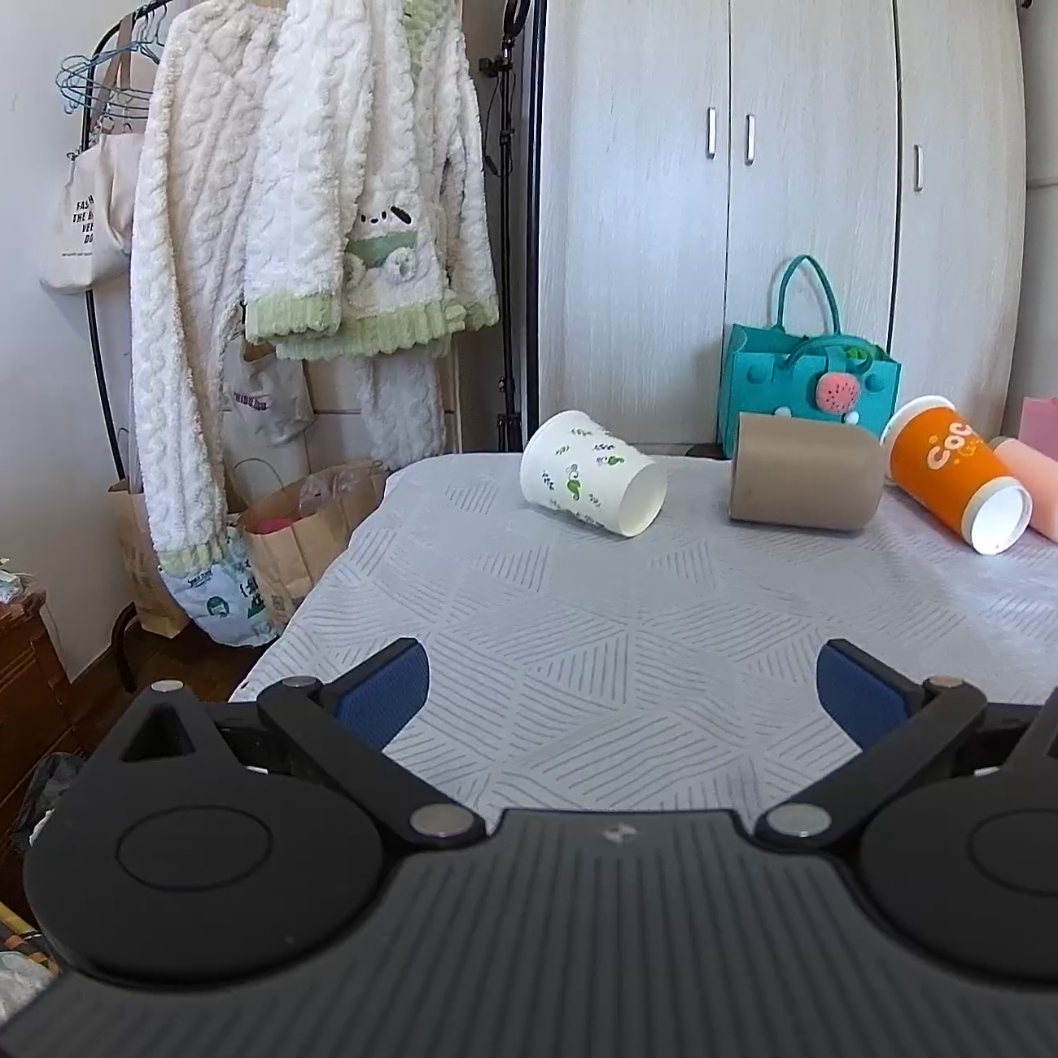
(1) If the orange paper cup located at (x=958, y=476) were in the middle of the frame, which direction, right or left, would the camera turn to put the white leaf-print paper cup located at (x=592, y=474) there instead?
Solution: left
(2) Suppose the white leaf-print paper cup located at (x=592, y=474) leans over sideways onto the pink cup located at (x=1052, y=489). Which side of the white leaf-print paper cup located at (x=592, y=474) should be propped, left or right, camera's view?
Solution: right
